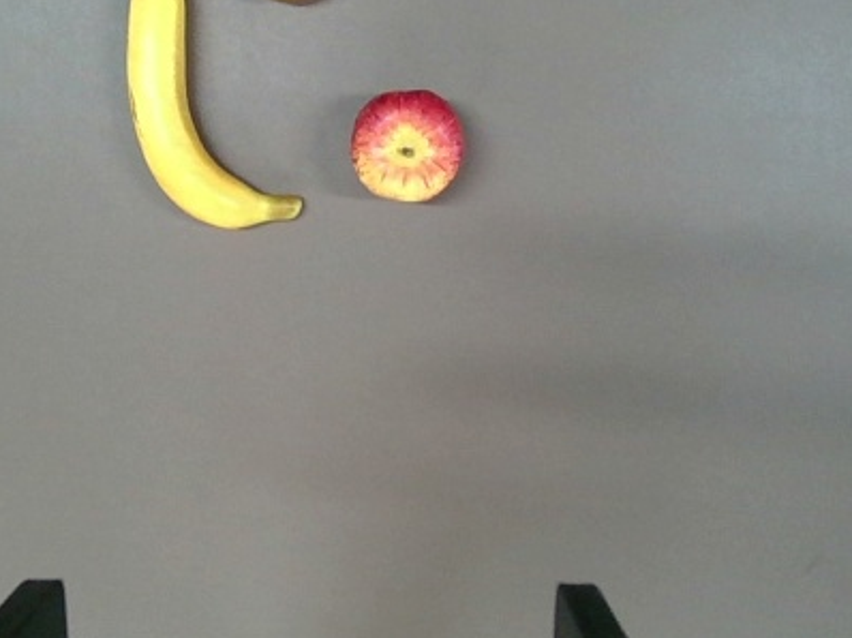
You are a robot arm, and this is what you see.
Let me know the depth of the banana.
a) 36.0 inches
b) 8.4 inches
c) 13.6 inches
d) 22.1 inches
Answer:
d) 22.1 inches
What depth would a depth sensor at the camera report for the small red apple at column 409, row 133?
a) 10.7 inches
b) 20.6 inches
Answer:
b) 20.6 inches
How wide does the hand have to open to take the small red apple at column 409, row 133?
a) 5.3 inches
b) 0.8 inches
c) 1.5 inches
d) 2.8 inches
Answer:
d) 2.8 inches
